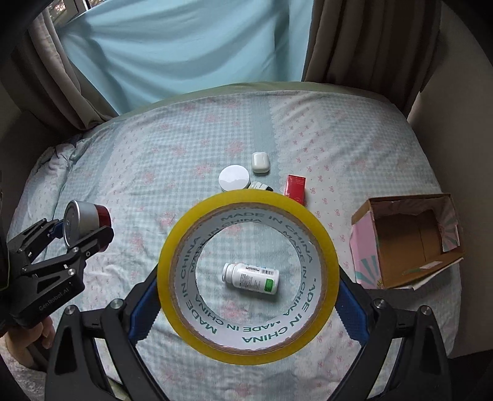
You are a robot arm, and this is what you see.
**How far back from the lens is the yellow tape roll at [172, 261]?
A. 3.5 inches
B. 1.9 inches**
A. 3.5 inches

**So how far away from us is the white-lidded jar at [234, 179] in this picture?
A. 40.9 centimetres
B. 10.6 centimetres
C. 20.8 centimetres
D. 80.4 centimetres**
A. 40.9 centimetres

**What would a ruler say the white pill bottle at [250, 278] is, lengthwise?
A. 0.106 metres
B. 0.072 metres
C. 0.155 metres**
A. 0.106 metres

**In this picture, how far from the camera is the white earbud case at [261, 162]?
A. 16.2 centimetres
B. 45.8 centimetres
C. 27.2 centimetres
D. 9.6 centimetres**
B. 45.8 centimetres

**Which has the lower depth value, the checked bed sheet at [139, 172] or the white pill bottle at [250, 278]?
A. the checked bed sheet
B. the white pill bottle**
B. the white pill bottle

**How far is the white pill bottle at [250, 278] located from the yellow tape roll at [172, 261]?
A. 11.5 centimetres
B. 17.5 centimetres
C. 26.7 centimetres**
C. 26.7 centimetres

